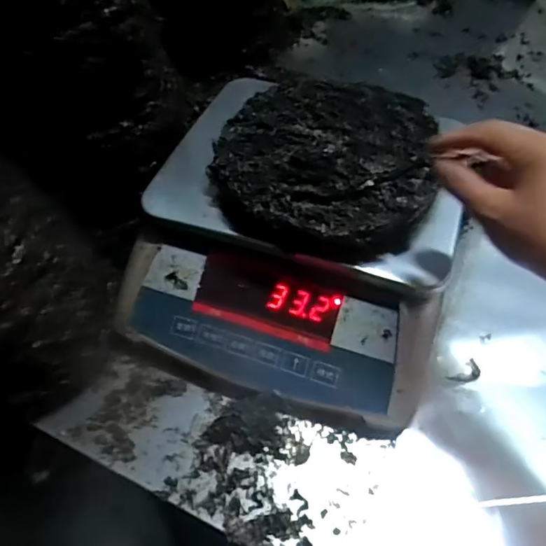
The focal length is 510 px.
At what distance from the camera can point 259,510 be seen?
424 millimetres

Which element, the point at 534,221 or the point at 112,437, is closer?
the point at 534,221

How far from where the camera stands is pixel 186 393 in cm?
48.7

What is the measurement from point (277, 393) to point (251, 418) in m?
0.031

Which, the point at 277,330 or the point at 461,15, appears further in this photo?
the point at 461,15

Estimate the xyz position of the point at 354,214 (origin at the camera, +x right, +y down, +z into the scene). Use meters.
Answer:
(0.068, -0.049, 0.424)

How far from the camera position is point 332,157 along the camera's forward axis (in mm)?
445

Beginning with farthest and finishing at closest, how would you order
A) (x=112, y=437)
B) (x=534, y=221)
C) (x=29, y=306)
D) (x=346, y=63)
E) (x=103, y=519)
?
(x=103, y=519) > (x=346, y=63) > (x=112, y=437) > (x=29, y=306) > (x=534, y=221)

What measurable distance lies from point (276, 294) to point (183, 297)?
0.090 meters

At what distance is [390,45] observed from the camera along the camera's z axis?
812 mm

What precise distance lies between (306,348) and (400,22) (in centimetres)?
64.2

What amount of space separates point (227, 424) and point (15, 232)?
0.234 m

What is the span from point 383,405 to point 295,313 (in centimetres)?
11.0

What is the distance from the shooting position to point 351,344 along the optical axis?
447mm

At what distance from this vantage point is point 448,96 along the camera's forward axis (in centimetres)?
72.9

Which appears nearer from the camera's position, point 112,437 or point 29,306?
point 29,306

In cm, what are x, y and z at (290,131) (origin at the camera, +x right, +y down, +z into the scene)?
(1.6, -13.3, 47.8)

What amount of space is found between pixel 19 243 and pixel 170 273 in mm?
137

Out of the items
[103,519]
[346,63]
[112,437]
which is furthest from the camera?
[103,519]

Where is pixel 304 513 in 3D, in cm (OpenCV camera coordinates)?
(2.6, 19.9, 42.2)

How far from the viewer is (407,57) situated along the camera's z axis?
790mm

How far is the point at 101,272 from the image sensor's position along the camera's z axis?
51.4 centimetres

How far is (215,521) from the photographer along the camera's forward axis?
41.9 cm
